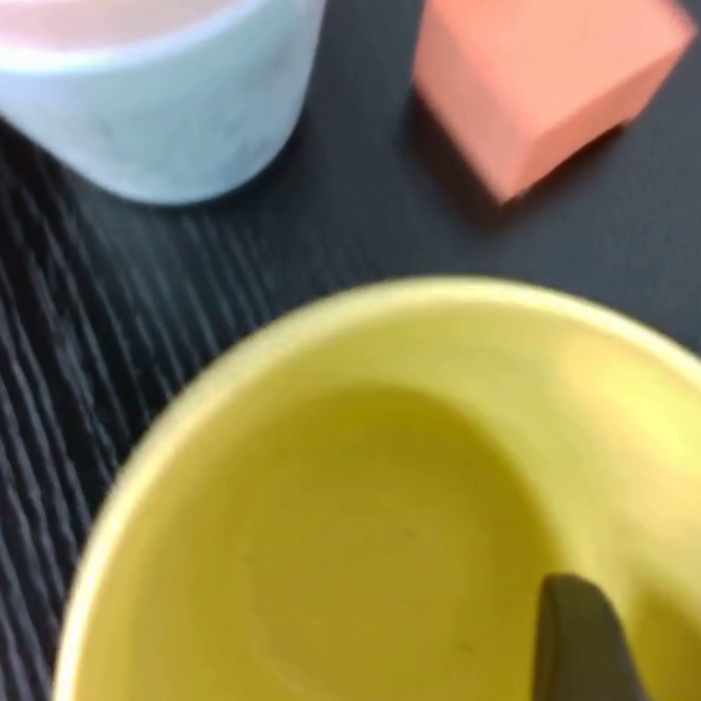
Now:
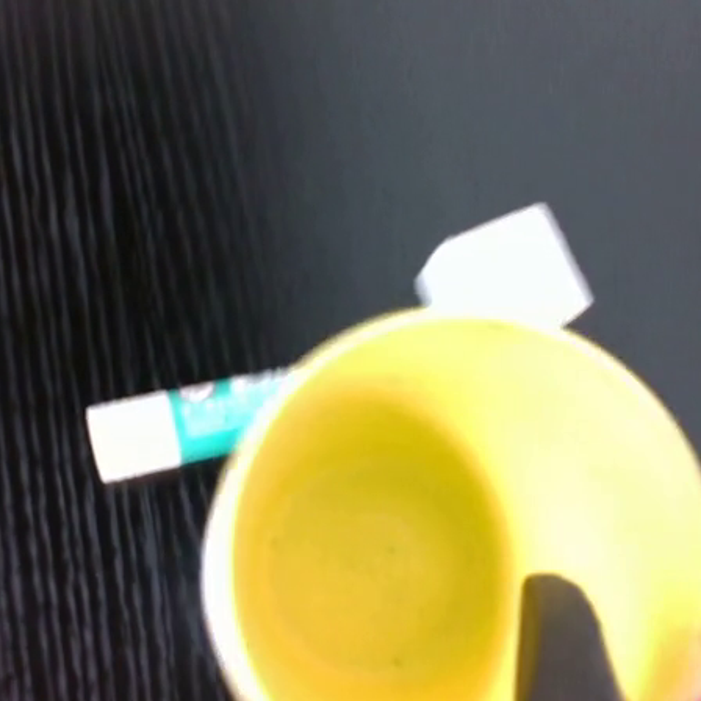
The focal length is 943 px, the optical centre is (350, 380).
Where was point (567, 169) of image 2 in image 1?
out of view
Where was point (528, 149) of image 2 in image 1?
out of view
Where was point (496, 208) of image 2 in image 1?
out of view
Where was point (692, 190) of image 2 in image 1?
out of view
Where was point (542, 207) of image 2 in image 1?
out of view
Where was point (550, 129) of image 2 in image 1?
out of view
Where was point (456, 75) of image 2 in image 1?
out of view
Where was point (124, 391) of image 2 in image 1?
out of view
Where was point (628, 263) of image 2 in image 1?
out of view
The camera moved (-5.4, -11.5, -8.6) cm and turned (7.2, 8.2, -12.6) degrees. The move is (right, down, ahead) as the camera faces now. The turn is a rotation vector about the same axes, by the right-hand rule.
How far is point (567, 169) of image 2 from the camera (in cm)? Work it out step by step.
In image 1: out of view, so can't triangulate
Estimated depth ≈ 34.5 cm
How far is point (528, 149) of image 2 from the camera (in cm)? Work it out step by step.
In image 1: out of view, so can't triangulate
Estimated depth ≈ 34.4 cm
